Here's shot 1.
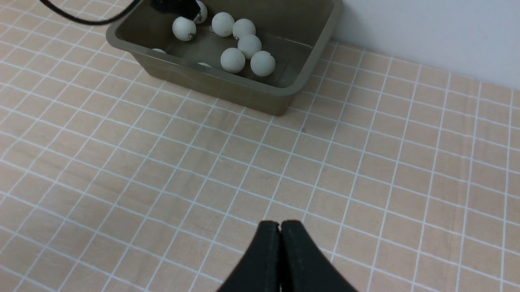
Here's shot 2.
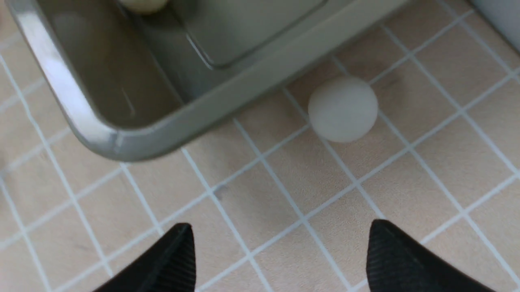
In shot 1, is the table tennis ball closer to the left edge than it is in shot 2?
Yes.
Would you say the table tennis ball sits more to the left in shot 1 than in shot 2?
Yes.
